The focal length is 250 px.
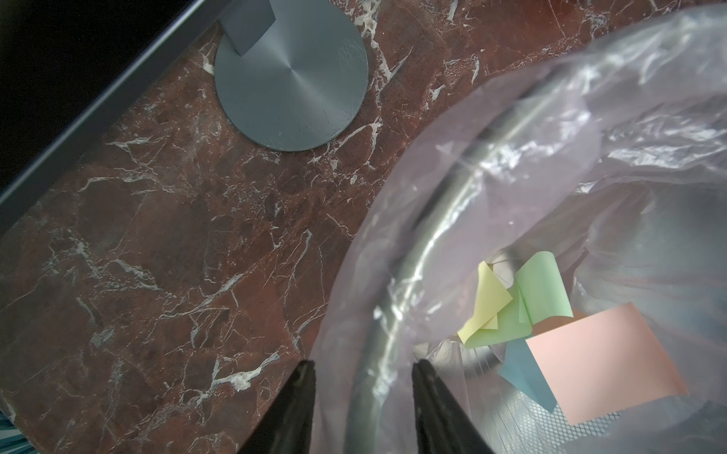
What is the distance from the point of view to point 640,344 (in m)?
0.167

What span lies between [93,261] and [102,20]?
0.317 metres

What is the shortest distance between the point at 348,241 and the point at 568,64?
0.927 feet

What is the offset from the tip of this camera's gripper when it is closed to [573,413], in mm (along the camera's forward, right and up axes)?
(73, 140, -66)

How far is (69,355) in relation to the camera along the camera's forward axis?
1.038 feet

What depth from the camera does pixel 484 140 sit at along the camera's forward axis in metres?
0.060

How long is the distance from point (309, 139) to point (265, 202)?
0.096m

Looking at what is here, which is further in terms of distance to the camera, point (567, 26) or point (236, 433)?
point (567, 26)

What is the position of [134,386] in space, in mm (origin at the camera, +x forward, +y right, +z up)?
(315, -284, -187)

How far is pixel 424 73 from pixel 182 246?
1.260ft

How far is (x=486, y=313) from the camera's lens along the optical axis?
9.43 inches

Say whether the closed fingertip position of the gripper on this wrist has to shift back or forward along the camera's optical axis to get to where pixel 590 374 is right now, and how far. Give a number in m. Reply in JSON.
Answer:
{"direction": "forward", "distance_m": 0.077}

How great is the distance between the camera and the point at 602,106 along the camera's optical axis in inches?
2.61

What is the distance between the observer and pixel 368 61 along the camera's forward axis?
344 millimetres

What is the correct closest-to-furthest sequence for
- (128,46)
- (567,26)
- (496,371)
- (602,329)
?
(128,46) → (602,329) → (496,371) → (567,26)

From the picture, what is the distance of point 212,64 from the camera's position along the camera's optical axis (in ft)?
1.118

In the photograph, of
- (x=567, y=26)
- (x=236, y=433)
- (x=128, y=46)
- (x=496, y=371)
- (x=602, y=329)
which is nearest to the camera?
(x=128, y=46)

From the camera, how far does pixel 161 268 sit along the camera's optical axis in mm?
324

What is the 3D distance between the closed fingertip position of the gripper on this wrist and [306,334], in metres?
0.249

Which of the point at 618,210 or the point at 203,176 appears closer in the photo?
the point at 618,210

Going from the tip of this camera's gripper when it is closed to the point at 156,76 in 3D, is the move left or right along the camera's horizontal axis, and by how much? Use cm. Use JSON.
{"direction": "left", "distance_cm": 13.3}

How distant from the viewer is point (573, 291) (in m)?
0.202

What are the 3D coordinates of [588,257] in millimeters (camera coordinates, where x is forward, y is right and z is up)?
(185, 164, -21)

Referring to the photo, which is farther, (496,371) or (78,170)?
(78,170)

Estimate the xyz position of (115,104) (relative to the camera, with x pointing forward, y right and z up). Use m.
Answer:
(0.156, -0.153, 0.070)

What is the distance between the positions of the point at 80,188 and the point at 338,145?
0.339 m

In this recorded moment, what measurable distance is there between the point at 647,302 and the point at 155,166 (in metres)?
0.501
